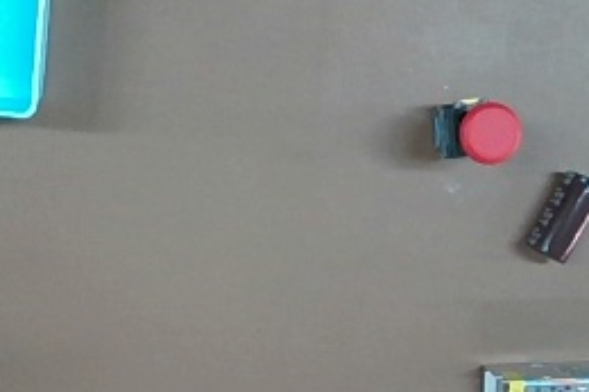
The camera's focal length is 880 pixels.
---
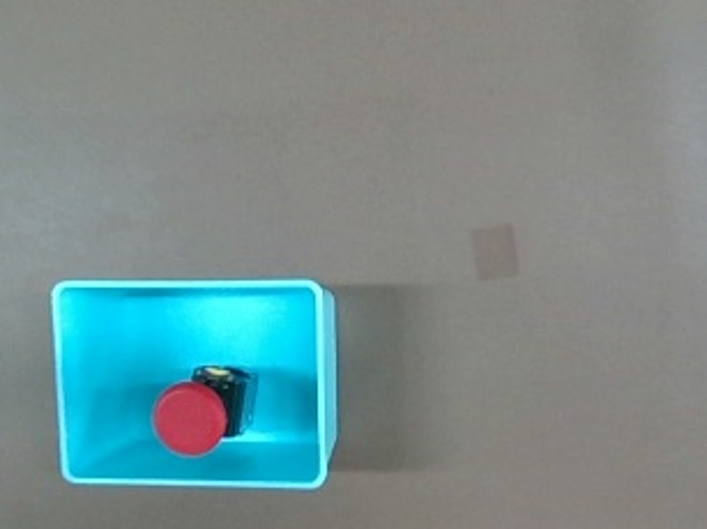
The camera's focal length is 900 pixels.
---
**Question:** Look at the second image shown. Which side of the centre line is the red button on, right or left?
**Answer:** Left.

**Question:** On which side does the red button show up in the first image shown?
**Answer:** Right.

